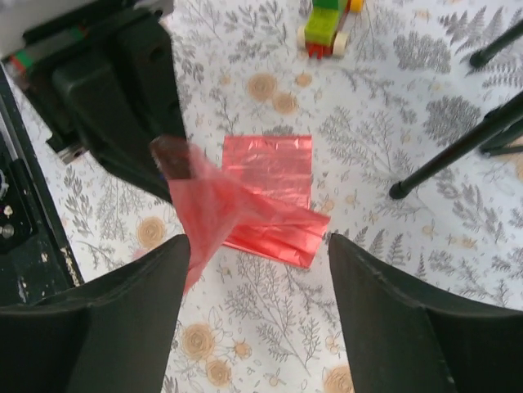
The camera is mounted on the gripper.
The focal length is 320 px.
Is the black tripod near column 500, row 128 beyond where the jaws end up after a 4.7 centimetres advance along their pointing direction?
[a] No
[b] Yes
[b]
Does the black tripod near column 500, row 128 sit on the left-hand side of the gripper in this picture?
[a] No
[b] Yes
[a]
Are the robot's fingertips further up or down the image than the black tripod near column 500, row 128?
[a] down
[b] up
[a]
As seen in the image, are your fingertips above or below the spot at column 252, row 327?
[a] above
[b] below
[a]
